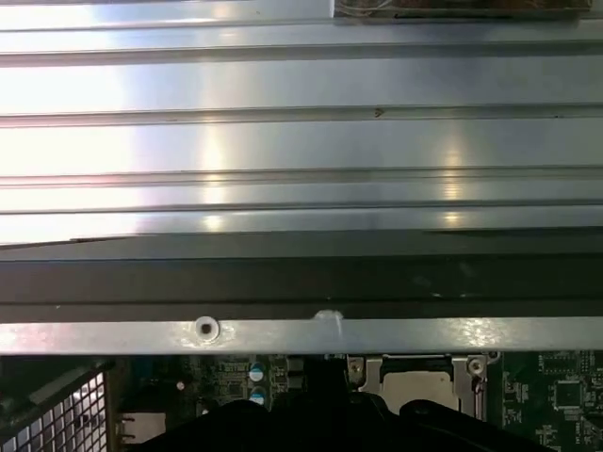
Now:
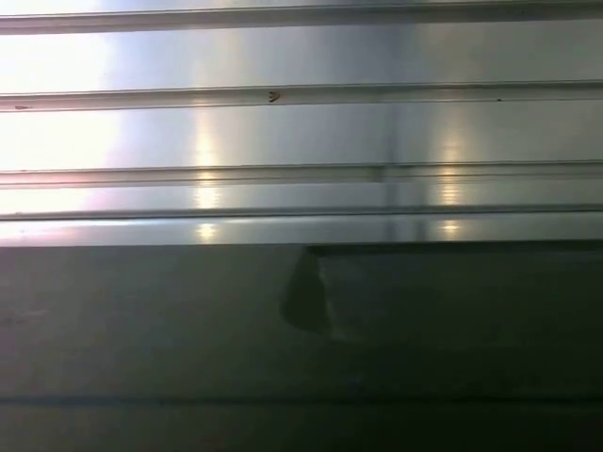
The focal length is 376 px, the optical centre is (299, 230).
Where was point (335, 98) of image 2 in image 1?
[430, 114]
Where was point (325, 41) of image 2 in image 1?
[425, 71]
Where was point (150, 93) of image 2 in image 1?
[285, 110]
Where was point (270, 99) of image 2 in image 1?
[379, 115]
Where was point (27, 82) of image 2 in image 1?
[187, 100]
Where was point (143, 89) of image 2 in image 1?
[280, 107]
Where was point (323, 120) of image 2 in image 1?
[419, 131]
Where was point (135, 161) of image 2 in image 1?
[266, 163]
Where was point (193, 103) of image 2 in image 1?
[318, 117]
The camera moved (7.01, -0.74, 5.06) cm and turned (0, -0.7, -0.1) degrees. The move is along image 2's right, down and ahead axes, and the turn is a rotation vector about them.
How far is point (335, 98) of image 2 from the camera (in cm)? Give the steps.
Same point in image 1: (430, 114)
Lens distortion: small
Corrected for the turn = (430, 114) rotated by (0, 0.7, 0.1) degrees = (435, 114)
Parallax in x = 435 - 335 = 100 px
Pixels from centre = 435 - 299 = 136 px
Depth = (focal length · move right - pixels from centre · move ahead) / parallax = (376 · 7.01 - 136 · 5.06) / 100 = (2635.76 - 688.16) / 100 = 1947.6 / 100 = 19.5 cm
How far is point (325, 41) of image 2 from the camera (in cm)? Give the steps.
Same point in image 1: (425, 71)
Lens distortion: small
Corrected for the turn = (425, 71) rotated by (0, 0.7, 0.1) degrees = (430, 71)
Parallax in x = 430 - 325 = 105 px
Pixels from centre = 430 - 299 = 131 px
Depth = (focal length · move right - pixels from centre · move ahead) / parallax = (376 · 7.01 - 131 · 5.06) / 105 = (2635.76 - 662.86) / 105 = 1972.9 / 105 = 18.8 cm
